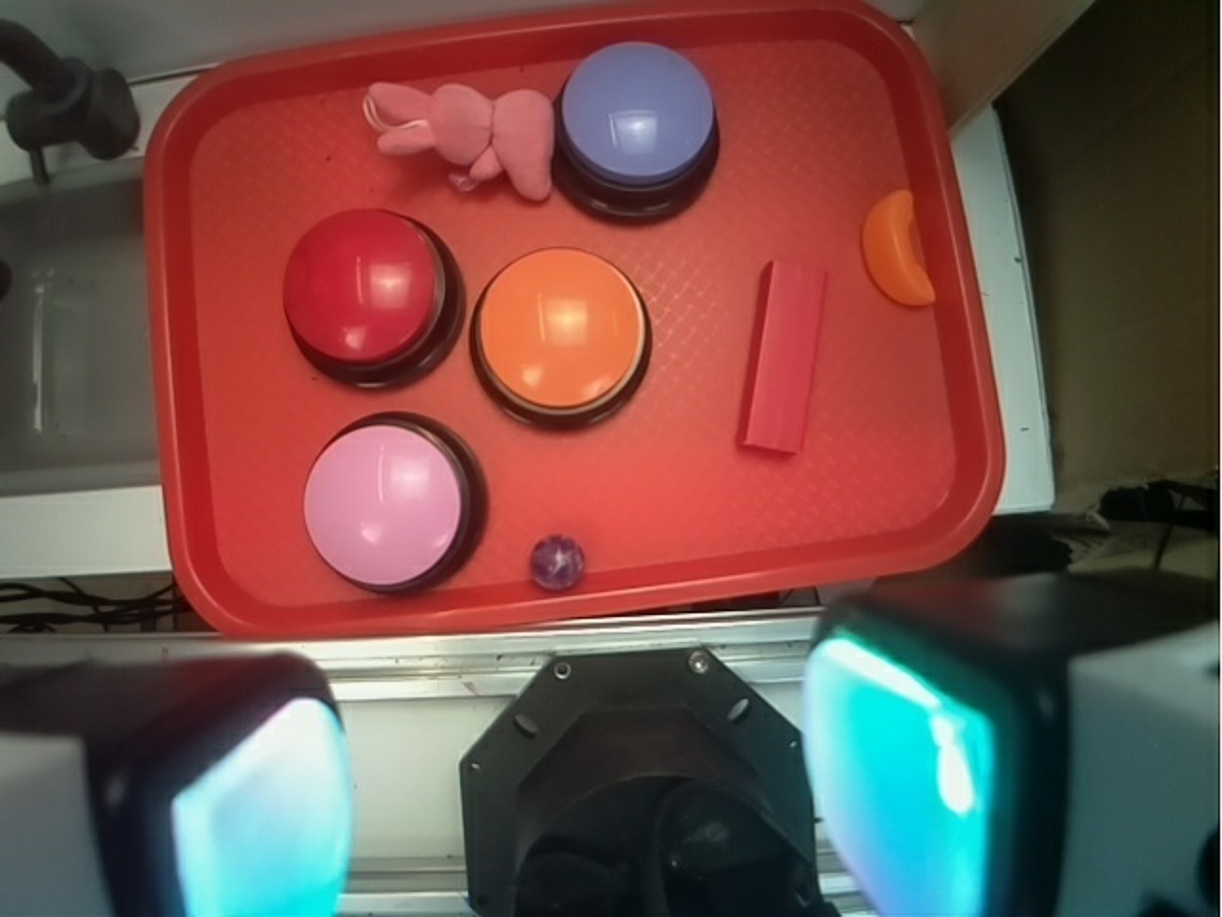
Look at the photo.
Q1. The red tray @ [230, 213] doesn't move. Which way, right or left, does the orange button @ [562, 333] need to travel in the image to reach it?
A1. Left

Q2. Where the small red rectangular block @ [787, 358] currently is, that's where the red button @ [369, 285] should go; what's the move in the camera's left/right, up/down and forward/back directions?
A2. 0.192 m to the right, 0.031 m down, 0.012 m forward

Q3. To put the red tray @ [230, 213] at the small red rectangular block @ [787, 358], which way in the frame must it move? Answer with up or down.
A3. Down

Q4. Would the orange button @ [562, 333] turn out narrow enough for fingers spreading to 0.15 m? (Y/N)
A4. Y

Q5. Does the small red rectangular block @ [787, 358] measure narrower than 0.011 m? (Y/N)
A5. N

